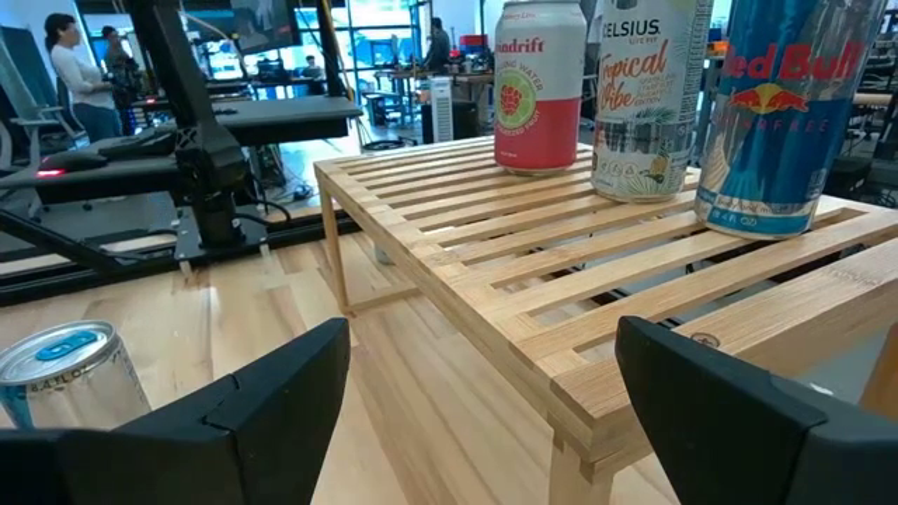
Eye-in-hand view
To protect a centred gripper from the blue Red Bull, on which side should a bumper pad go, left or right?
right

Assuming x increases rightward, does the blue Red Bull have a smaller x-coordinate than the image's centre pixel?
no

